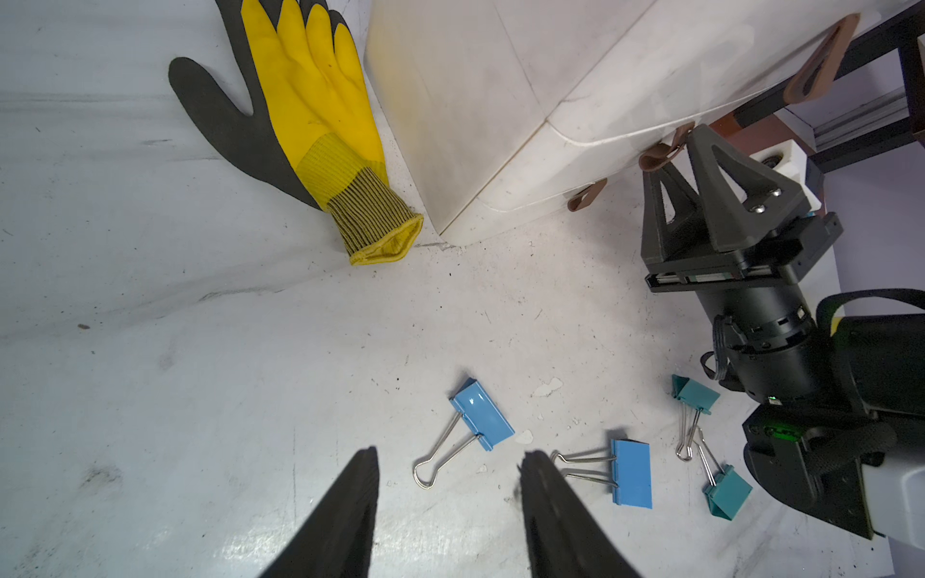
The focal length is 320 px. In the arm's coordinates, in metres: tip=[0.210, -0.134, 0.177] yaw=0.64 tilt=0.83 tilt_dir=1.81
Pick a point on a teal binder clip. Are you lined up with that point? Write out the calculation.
Teal binder clip: pixel (727, 490)
Going straight down, the gripper lands at: (368, 416)
Offset right in the image: about 0.378 m
Offset up in the image: about -0.082 m
Image right, in the arm's axes = (cos(yaw), sin(yaw)) = (cos(0.64), sin(0.64)) = (0.802, 0.597)
Image up, in the arm's axes = (-sin(yaw), cos(yaw)) = (-0.597, 0.802)
Move = offset right * image right + offset up * image up = 0.378 * (0.802, 0.597) + (-0.082) * (-0.597, 0.802) = (0.352, 0.160) m
Goal = tip + move = (0.210, -0.134) + (0.352, 0.160) = (0.562, 0.026) m
Length of the move = sqrt(0.352^2 + 0.160^2) = 0.387 m
Lined up (within 0.02 m)? 0.387 >= 0.02, so no
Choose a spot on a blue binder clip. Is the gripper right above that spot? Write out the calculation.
Blue binder clip: pixel (473, 406)
Going straight down, the gripper lands at: (368, 416)
Offset right in the image: about 0.081 m
Offset up in the image: about 0.006 m
Image right, in the arm's axes = (cos(yaw), sin(yaw)) = (cos(0.64), sin(0.64)) = (0.802, 0.597)
Image up, in the arm's axes = (-sin(yaw), cos(yaw)) = (-0.597, 0.802)
Move = offset right * image right + offset up * image up = 0.081 * (0.802, 0.597) + 0.006 * (-0.597, 0.802) = (0.061, 0.053) m
Goal = tip + move = (0.210, -0.134) + (0.061, 0.053) = (0.271, -0.081) m
Length of the move = sqrt(0.061^2 + 0.053^2) = 0.081 m
Lined up (within 0.02 m)? 0.081 >= 0.02, so no
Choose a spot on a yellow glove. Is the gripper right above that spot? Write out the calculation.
Yellow glove: pixel (310, 73)
Going straight down, the gripper lands at: (368, 416)
Offset right in the image: about -0.066 m
Offset up in the image: about 0.240 m
Image right, in the arm's axes = (cos(yaw), sin(yaw)) = (cos(0.64), sin(0.64)) = (0.802, 0.597)
Image up, in the arm's axes = (-sin(yaw), cos(yaw)) = (-0.597, 0.802)
Move = offset right * image right + offset up * image up = -0.066 * (0.802, 0.597) + 0.240 * (-0.597, 0.802) = (-0.196, 0.153) m
Goal = tip + move = (0.210, -0.134) + (-0.196, 0.153) = (0.014, 0.019) m
Length of the move = sqrt((-0.196)^2 + 0.153^2) = 0.249 m
Lined up (within 0.02 m)? 0.249 >= 0.02, so no
